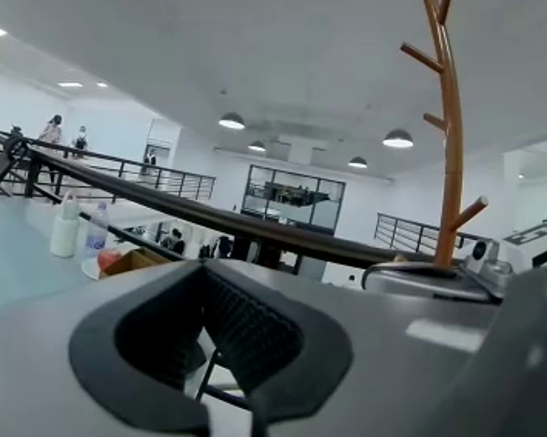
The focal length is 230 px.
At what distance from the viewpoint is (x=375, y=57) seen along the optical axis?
3372 millimetres

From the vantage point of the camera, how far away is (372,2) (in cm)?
227.2

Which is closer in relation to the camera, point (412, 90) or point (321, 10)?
point (321, 10)

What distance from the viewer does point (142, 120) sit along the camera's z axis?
488.7 cm

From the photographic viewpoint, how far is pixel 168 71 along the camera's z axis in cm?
368.6

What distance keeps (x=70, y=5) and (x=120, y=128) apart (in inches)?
146.87

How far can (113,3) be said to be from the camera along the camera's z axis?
1.81m

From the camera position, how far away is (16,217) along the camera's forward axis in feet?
2.04

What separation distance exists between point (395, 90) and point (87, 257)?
5329 millimetres

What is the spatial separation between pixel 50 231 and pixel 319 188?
8087mm

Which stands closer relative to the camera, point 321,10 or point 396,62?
point 321,10

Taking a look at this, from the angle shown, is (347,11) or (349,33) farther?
(349,33)

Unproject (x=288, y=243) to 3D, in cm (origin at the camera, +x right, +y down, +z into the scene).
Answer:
(5.0, 8.3, 79.7)

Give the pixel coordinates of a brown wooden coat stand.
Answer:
(447, 114)

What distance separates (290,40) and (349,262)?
3.88 m

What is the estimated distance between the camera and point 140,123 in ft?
15.96

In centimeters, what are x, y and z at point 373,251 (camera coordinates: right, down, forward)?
(31.5, 11.1, 77.3)

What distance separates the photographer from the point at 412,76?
11.880 ft
